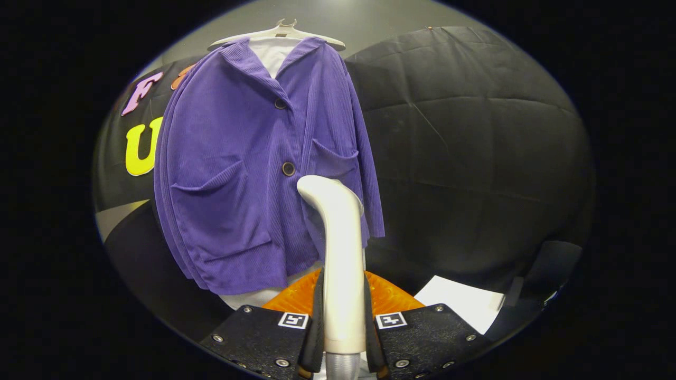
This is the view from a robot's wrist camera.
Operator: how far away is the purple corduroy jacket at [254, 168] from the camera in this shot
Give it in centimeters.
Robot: Around 21.5 centimeters.
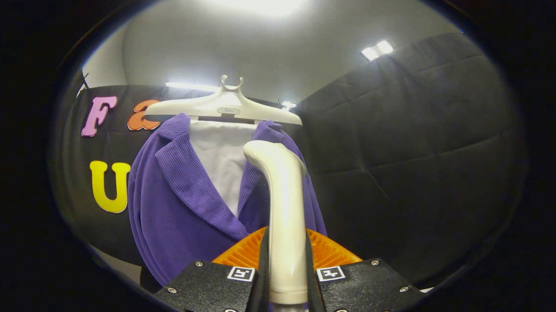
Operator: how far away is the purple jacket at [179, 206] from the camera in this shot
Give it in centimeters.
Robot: Around 19.2 centimeters.
